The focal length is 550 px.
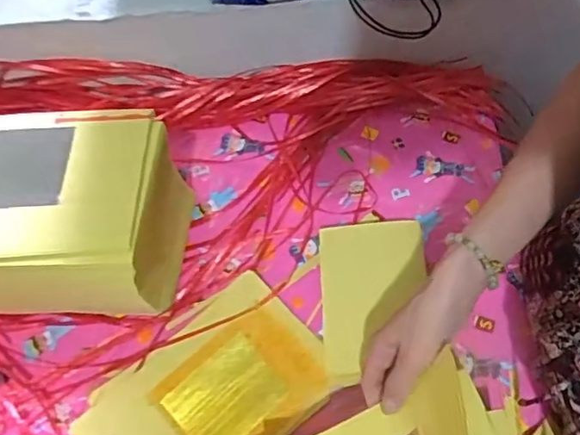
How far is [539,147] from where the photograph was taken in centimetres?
40.6

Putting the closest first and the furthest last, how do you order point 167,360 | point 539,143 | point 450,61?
point 539,143
point 167,360
point 450,61

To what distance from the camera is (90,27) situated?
721 mm

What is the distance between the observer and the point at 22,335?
680 mm

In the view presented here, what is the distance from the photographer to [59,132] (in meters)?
0.61

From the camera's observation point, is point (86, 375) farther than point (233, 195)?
No

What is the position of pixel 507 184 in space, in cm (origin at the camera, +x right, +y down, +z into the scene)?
(17.4, -2.6, 41.5)

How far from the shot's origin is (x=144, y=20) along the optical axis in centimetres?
70.7

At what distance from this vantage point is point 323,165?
70.7 cm

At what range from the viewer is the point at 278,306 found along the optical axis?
2.078 ft

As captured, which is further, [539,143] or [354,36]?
[354,36]

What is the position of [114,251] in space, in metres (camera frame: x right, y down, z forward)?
(-0.152, 0.029, 0.537)

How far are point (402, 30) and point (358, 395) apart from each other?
439 millimetres

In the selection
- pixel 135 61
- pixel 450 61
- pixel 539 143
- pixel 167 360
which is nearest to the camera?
pixel 539 143

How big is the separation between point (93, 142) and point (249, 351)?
267 mm

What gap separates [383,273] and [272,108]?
11.22 inches

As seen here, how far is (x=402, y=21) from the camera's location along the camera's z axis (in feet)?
2.19

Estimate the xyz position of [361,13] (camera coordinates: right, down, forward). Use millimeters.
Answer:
(89, -249, 659)

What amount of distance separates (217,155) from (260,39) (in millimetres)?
161

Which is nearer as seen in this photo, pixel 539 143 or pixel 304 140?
pixel 539 143

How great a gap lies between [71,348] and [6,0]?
0.43 meters

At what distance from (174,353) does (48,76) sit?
0.41m

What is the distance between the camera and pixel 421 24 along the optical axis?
25.94 inches
